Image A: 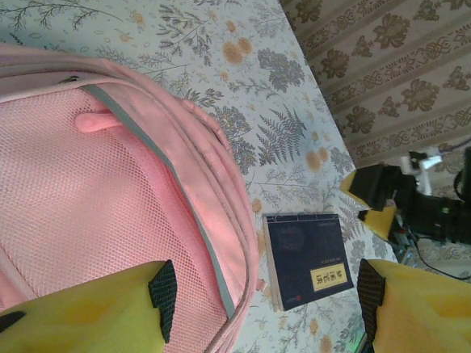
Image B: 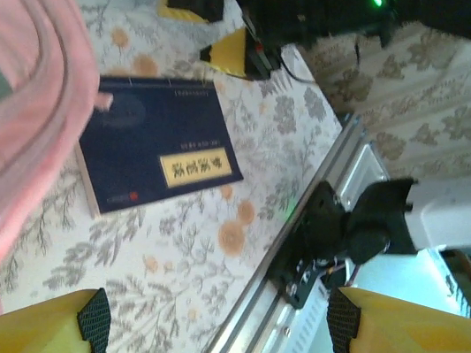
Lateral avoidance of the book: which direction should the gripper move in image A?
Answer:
Left
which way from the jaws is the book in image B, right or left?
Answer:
Left
